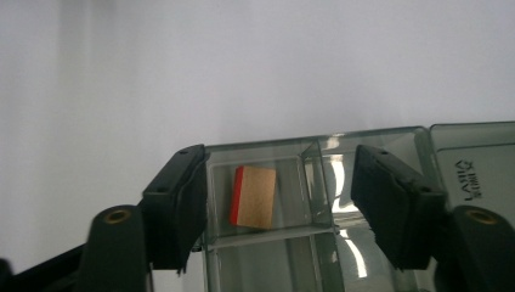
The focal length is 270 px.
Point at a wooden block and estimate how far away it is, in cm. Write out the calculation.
Pixel: (254, 180)
Edges: (249, 227), (256, 167)
Size in pixels = √((256 - 249)² + (227 - 167)²) = 60 px
Physical size ≈ 3.5 cm
Depth = focal length × physical size / size in pixels = 270 × 3.5 / 60 = 15.8 cm
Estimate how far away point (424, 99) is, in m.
0.20
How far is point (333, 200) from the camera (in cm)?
17.8
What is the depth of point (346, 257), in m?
0.17
